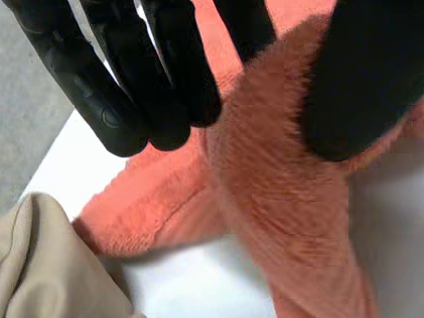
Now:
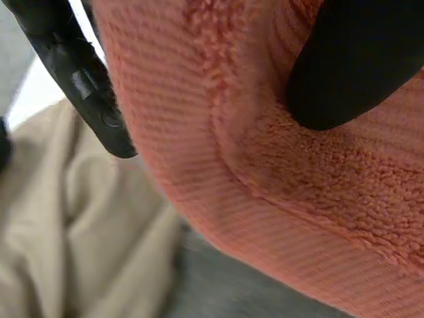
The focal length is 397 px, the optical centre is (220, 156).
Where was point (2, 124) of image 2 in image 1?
out of view
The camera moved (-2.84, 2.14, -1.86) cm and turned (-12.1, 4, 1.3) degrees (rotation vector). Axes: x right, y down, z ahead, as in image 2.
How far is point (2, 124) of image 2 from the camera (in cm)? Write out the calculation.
In image 1: out of view, so can't triangulate
Estimated depth ≈ 19.9 cm
